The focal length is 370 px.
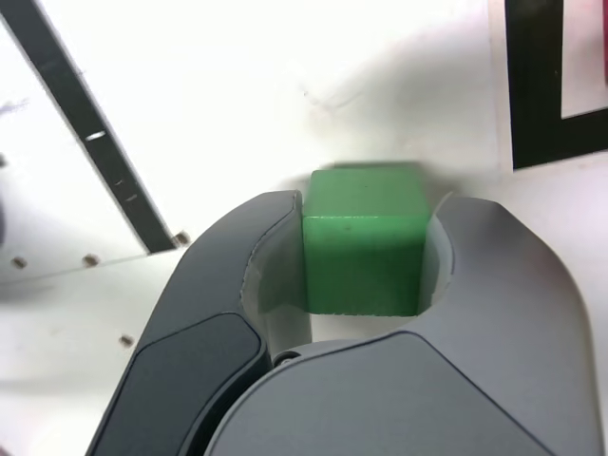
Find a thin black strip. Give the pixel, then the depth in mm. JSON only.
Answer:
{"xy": [85, 133], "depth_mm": 176}

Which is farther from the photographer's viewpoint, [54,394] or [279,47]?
[54,394]

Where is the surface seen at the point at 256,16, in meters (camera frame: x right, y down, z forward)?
(-0.017, -0.081, 0.141)

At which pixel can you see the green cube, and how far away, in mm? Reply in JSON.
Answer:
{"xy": [365, 242], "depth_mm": 112}

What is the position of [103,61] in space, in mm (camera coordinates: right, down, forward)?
(-85, -72, 158)

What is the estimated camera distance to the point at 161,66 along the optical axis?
15.5cm

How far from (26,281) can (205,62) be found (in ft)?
0.63

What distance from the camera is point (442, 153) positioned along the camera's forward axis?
0.515ft

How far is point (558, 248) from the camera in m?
0.17

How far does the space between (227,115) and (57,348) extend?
0.745 ft

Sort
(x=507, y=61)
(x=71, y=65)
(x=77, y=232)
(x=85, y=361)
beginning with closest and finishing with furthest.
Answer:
(x=507, y=61), (x=71, y=65), (x=77, y=232), (x=85, y=361)

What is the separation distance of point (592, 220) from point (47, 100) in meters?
0.25

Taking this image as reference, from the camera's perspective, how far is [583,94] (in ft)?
0.45

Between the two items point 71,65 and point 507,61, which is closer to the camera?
point 507,61

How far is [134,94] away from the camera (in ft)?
0.54

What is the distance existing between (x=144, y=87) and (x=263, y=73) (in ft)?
0.18

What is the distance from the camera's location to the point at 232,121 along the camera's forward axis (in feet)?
0.54

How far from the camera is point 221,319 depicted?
7.5 cm

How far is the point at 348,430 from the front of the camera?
5.1cm
